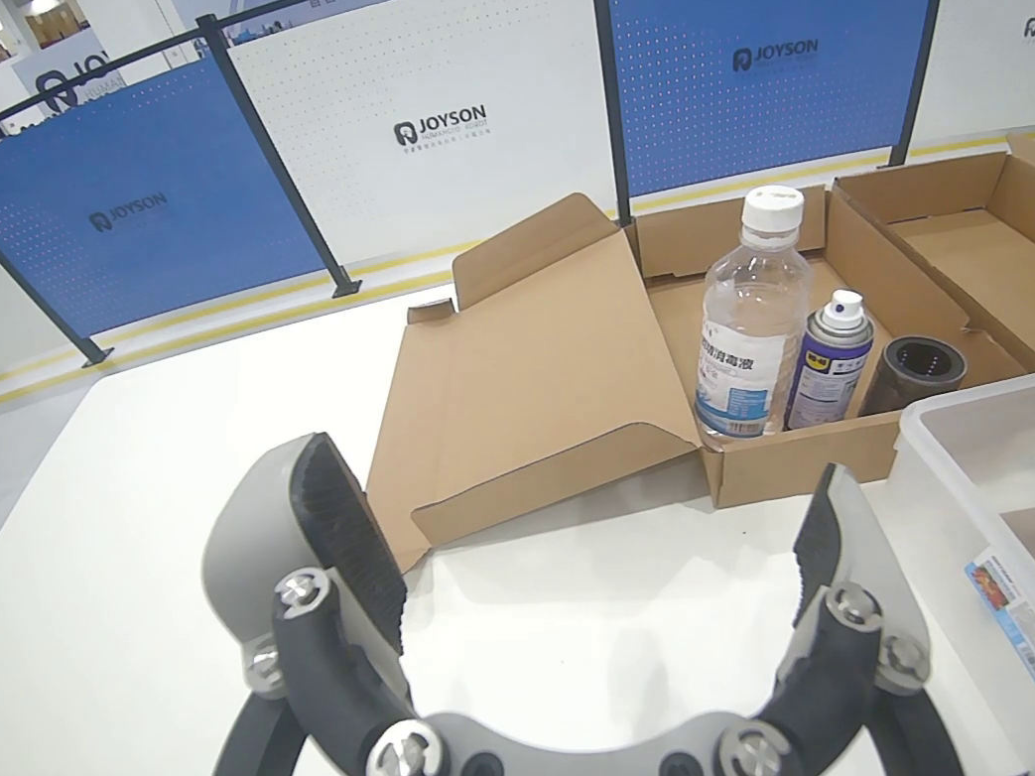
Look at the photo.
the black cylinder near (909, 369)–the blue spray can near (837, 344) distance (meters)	0.067
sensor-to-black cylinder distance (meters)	0.319
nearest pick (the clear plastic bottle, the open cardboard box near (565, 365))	clear plastic bottle
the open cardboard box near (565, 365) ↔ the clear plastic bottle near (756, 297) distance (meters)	0.172
